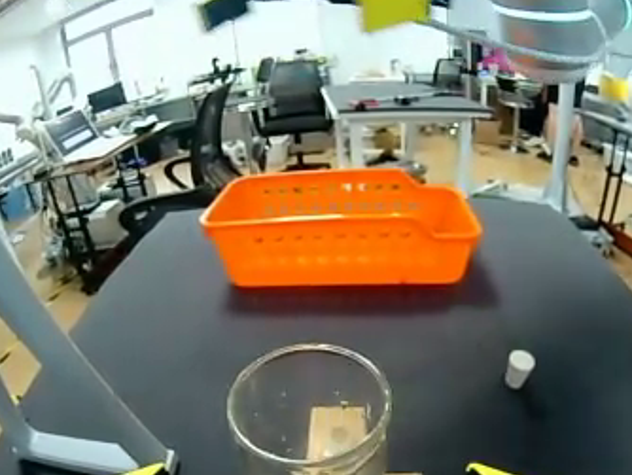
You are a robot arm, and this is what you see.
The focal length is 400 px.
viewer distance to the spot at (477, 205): 619 mm
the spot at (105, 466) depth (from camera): 233 mm
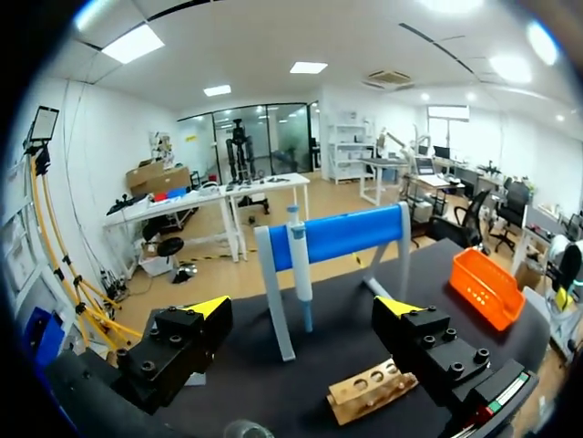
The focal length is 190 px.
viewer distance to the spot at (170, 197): 1606 mm
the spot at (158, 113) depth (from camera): 2967 mm
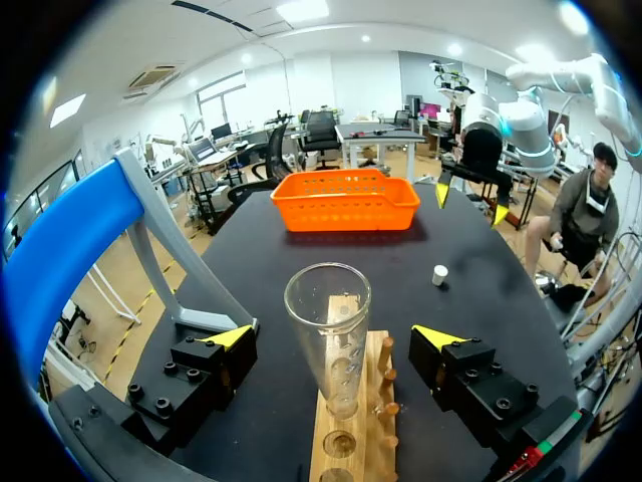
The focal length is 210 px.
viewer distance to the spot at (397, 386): 196 mm
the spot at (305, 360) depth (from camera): 234 mm
